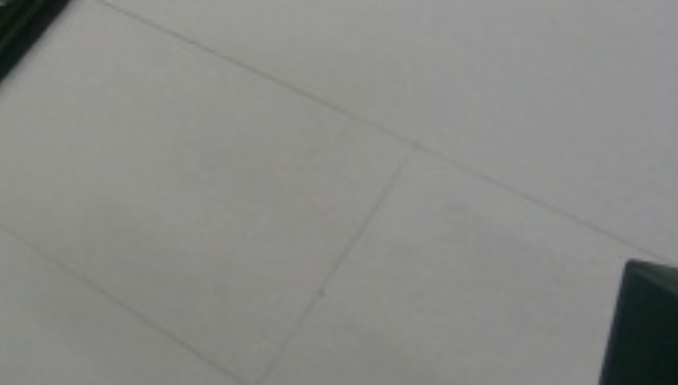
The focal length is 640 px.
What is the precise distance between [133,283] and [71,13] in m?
0.116

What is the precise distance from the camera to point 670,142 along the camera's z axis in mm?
215

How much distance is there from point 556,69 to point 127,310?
0.159 metres

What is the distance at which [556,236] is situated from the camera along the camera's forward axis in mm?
197

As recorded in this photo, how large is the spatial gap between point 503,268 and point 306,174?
0.209 ft

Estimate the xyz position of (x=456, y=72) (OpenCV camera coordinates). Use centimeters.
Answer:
(3.7, -3.9, 22.7)

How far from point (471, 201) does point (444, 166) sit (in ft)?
0.046

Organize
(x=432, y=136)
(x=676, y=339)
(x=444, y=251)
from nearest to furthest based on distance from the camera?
(x=676, y=339) < (x=444, y=251) < (x=432, y=136)

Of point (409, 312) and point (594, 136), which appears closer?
point (409, 312)

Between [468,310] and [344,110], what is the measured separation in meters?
0.076

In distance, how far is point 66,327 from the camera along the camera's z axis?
0.172 m

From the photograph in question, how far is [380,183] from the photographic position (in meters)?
0.202

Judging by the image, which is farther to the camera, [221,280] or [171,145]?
[171,145]

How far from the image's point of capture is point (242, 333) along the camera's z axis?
0.574 ft

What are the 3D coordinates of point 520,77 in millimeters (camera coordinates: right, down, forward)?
(58, -37, 226)

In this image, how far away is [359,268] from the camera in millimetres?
187

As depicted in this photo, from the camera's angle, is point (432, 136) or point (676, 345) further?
point (432, 136)

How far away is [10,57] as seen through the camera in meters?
0.214

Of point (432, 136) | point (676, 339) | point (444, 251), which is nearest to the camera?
point (676, 339)

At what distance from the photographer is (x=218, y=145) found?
8.13 inches

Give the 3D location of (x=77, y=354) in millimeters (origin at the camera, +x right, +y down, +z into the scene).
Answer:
(-74, 45, 168)

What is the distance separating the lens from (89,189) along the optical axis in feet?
0.642
